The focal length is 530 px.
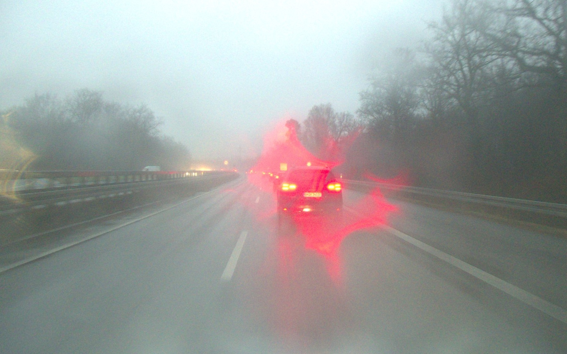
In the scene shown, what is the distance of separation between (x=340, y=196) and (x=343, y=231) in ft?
2.82

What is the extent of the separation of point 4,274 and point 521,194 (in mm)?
21082

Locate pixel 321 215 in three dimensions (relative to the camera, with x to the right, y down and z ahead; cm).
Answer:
(98, 94, 1352)

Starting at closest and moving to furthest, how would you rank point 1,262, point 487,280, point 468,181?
1. point 487,280
2. point 1,262
3. point 468,181

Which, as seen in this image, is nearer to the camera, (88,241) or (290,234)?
(88,241)

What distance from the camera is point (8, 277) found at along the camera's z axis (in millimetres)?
8043

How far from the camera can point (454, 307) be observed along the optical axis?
20.3ft

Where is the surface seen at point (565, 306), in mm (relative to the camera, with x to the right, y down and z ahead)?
(3276, 1436, 6069)

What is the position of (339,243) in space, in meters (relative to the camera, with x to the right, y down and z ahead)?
(1.45, 1.63, 13.61)

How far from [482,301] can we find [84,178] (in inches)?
577

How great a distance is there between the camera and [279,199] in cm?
1368

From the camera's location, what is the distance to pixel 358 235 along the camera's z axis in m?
13.5

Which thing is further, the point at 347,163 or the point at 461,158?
the point at 461,158

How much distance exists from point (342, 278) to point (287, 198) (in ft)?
20.2

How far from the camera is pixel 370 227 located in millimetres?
13609

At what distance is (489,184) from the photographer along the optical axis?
27686 mm

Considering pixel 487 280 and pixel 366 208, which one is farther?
pixel 366 208

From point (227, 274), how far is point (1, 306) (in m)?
3.07

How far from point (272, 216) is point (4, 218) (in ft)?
20.9

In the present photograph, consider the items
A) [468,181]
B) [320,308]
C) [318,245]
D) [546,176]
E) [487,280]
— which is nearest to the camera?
[320,308]

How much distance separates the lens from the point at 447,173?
111 feet

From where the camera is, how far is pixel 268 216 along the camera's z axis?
13.6 meters

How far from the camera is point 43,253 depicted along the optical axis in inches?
383
